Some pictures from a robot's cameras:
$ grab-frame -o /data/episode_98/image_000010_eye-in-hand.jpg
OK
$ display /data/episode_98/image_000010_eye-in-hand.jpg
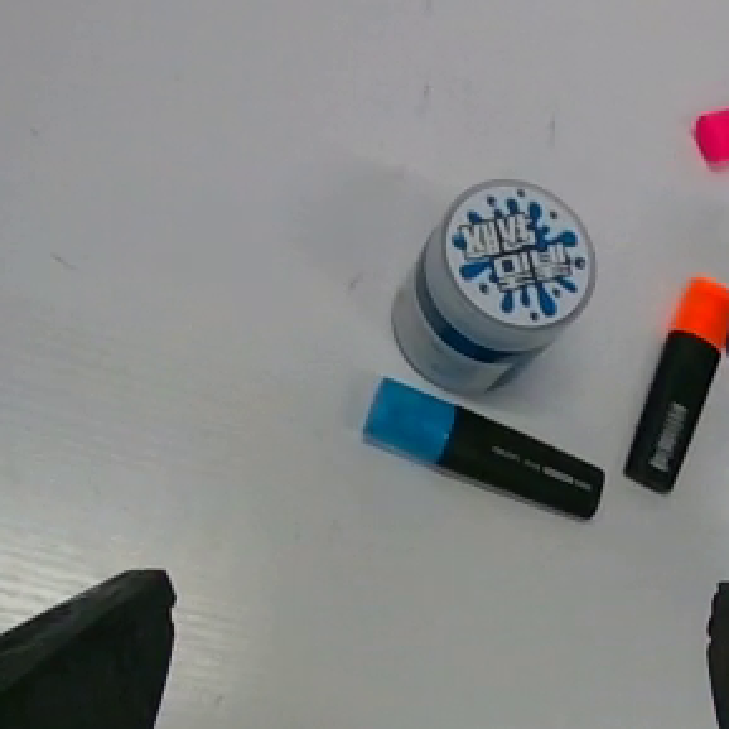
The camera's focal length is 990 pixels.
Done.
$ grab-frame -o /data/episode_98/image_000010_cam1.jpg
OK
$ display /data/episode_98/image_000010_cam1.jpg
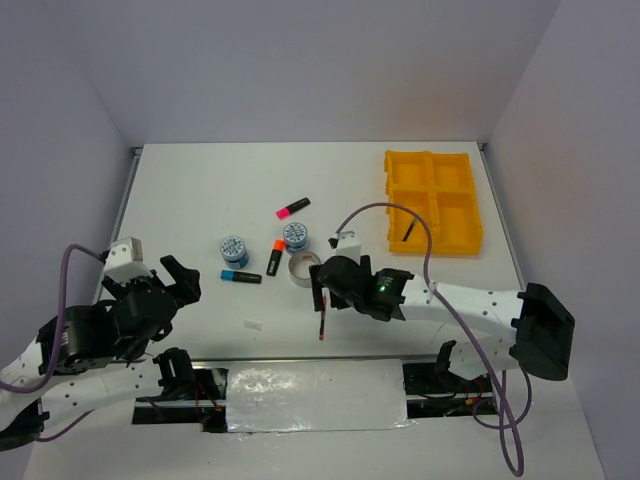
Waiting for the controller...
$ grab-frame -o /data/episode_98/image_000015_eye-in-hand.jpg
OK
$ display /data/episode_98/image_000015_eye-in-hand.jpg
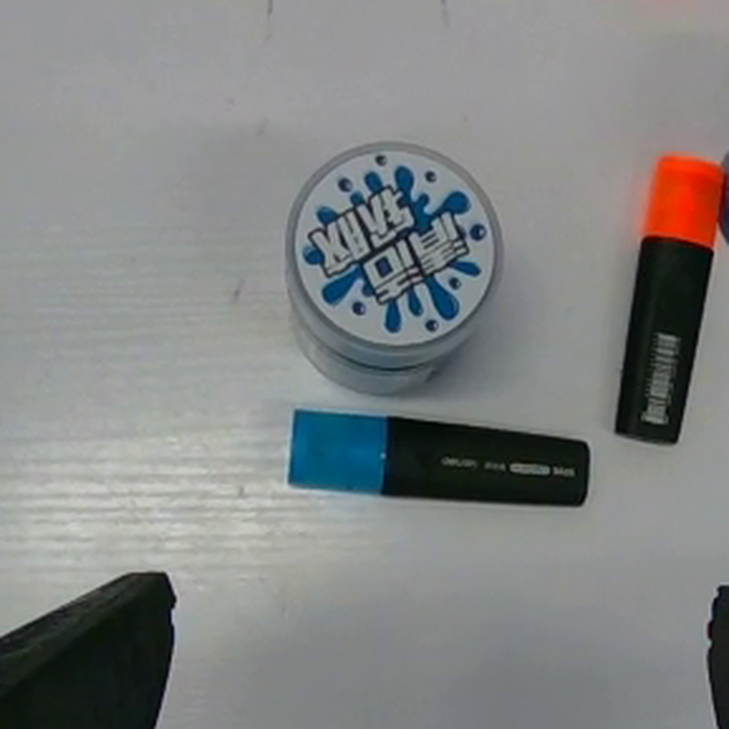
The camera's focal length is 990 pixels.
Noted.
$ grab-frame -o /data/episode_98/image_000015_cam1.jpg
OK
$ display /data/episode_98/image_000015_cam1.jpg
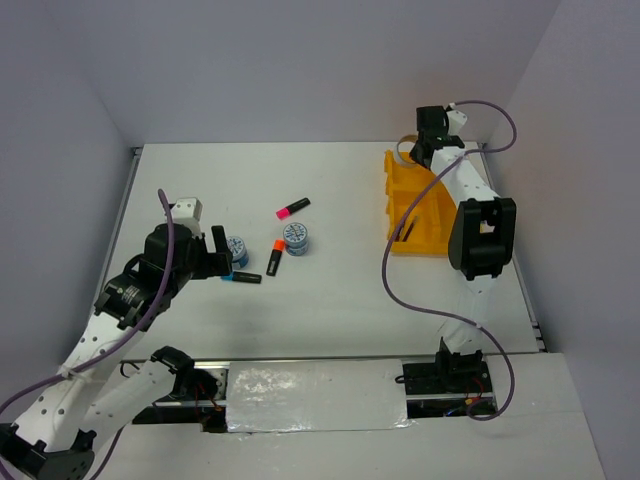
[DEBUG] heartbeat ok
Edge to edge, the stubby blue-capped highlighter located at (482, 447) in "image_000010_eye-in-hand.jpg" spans 1.0 in.
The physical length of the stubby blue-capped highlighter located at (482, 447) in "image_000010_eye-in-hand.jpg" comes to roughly 4.1 in.
